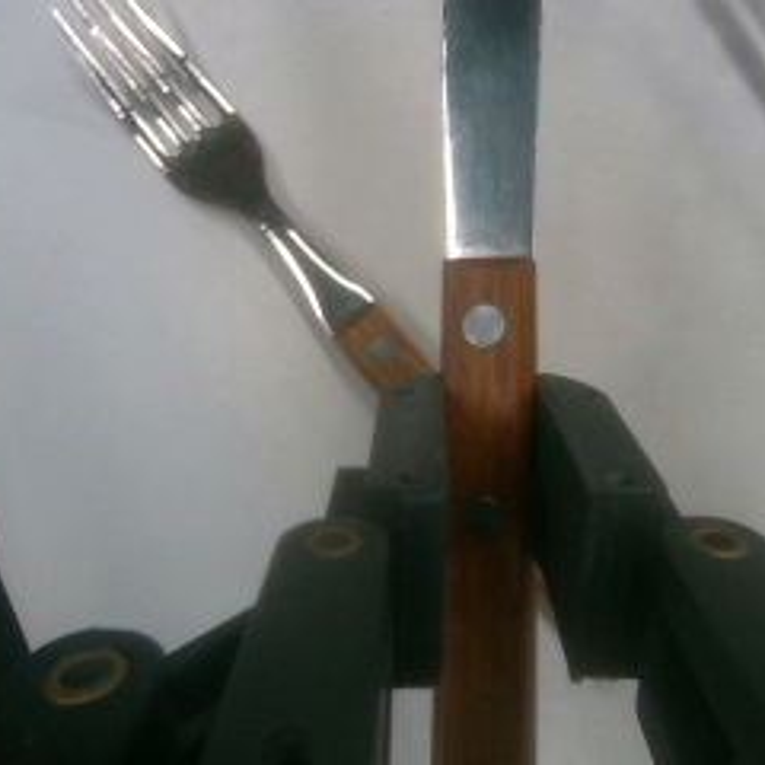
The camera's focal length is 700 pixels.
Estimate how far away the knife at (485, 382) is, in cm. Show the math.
True size ≈ 1.1 cm
Opposite edges: (443, 382), (532, 382)
Size in pixels = 532 - 443 = 89 px
Distance from the camera = focal length · true size / size in pixels = 700 · 1.1 / 89 = 8.7 cm
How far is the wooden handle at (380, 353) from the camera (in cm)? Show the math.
True size ≈ 1.3 cm
Opposite edges: (359, 372), (403, 335)
Size in pixels = √((403 - 359)² + (372 - 335)²) = 57 px
Distance from the camera = focal length · true size / size in pixels = 700 · 1.3 / 57 = 16.0 cm
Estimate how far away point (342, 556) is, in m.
0.064
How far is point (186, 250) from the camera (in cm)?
17.2
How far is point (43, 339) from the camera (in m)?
0.168
